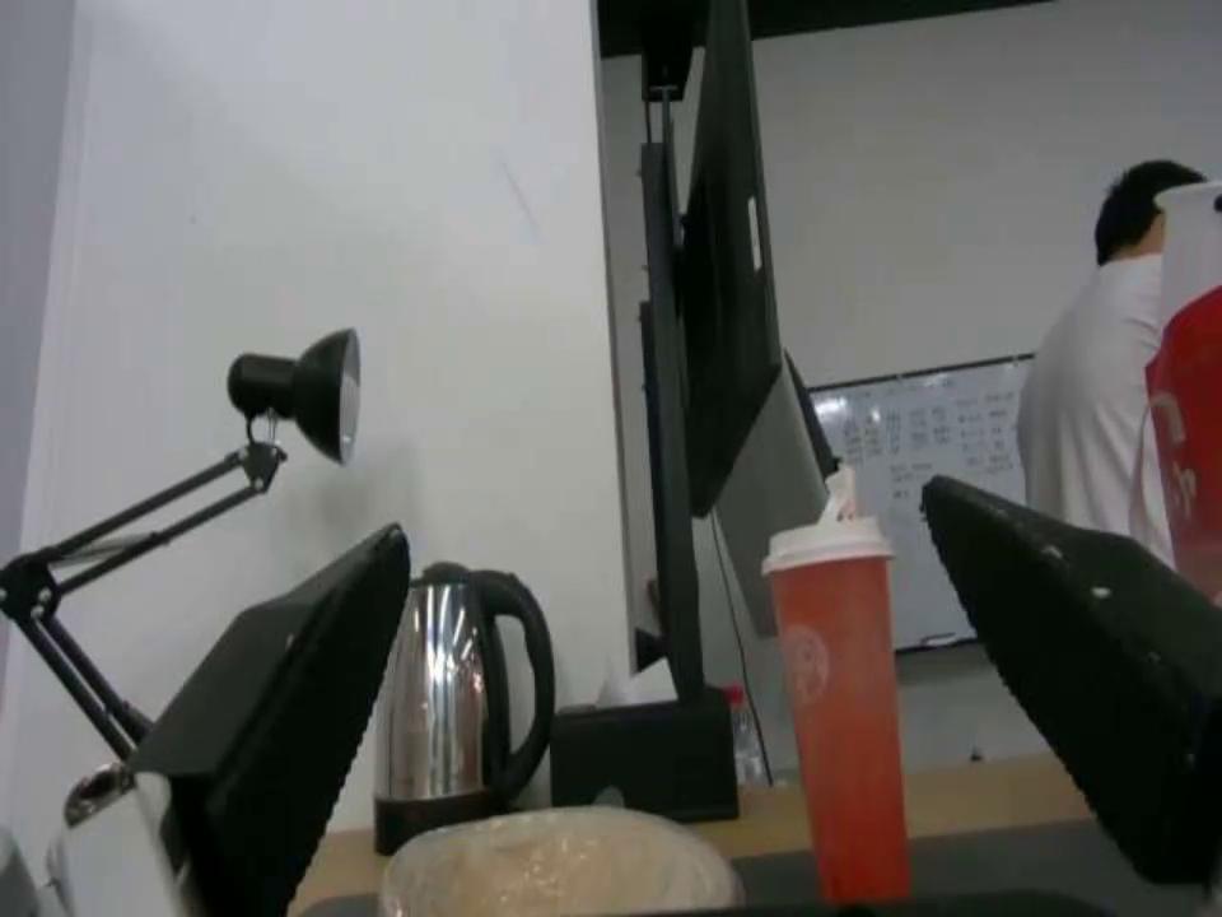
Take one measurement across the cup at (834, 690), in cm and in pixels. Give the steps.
True size ≈ 6.7 cm
Edges: (791, 698), (895, 679)
Apparent size = √((895 - 791)² + (698 - 679)²) = 106 px
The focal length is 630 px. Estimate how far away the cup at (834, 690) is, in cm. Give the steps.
Depth = focal length × true size / apparent size = 630 × 6.7 / 106 = 39.8 cm
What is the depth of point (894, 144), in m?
3.031
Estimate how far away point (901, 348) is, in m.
2.834
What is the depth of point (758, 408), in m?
0.915
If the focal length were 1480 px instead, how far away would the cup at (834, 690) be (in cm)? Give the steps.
Depth = focal length × true size / apparent size = 1480 × 6.7 / 106 = 93.5 cm
